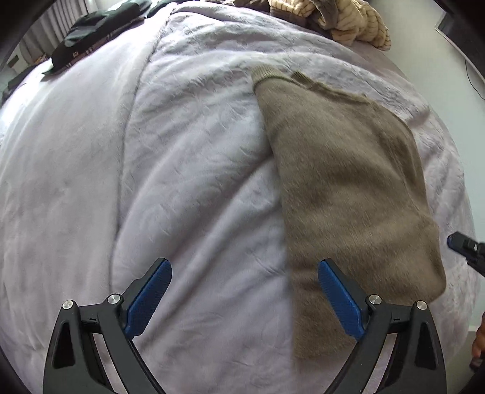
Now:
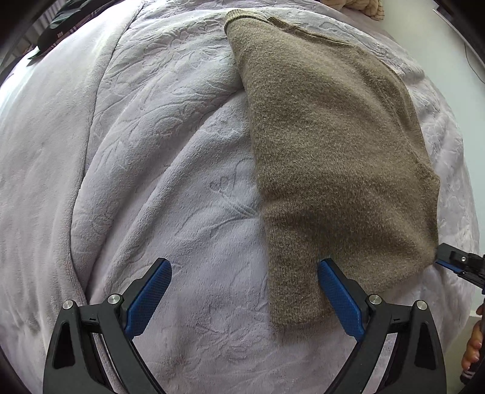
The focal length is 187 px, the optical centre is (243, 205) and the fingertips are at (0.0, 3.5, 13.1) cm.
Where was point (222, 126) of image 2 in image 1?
[256, 197]
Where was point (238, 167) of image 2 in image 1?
[270, 234]
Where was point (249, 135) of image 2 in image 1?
[279, 206]
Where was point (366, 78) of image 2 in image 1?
[381, 140]
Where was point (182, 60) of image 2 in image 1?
[213, 117]
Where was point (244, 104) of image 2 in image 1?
[274, 173]
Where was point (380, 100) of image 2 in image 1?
[391, 162]
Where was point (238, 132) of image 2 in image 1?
[270, 202]
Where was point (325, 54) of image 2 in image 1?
[346, 116]
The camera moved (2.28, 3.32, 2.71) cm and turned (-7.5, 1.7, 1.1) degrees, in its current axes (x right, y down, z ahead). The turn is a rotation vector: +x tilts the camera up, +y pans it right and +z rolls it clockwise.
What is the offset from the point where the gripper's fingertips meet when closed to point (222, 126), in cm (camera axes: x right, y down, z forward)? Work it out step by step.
Match in image 1: (256, 197)
Lens distortion: too large to triangulate
Estimated depth: about 13.8 cm
Right of the camera: about -1.7 cm
Down from the camera: about -6.3 cm
From the fingertips = (right, down, depth) - fingertips = (-1.7, -6.3, 13.8) - (0.0, 3.5, 13.1) = (-1.7, -9.8, 0.7) cm
Between the fingers? no
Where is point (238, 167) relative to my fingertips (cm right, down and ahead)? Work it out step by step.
Match in image 1: (270, 234)
Lens distortion: small
Corrected for the turn = (270, 234) rotated by (7.5, -1.7, -1.1) degrees = (264, 209)
Disparity in y = 209 - 167 = 42 px
Pixels from centre = 209 - 205 = 4 px
Depth = (focal length * move down - pixels from centre * move ahead) / disparity = (187 * 3.32 - 4 * 2.71) / 42 = (620.84 - 10.84) / 42 = 610 / 42 = 14.5 cm
Right of the camera = (x - centre x) * depth / focal length = (238 - 243) * 14.5 / 187 = -0.4 cm
Down from the camera = (y - centre y) * depth / focal length = (167 - 205) * 14.5 / 187 = -2.9 cm
From the fingertips = (right, down, depth) - fingertips = (-0.4, -2.9, 14.5) - (0.0, 3.5, 13.1) = (-0.4, -6.4, 1.4) cm
Between the fingers? no
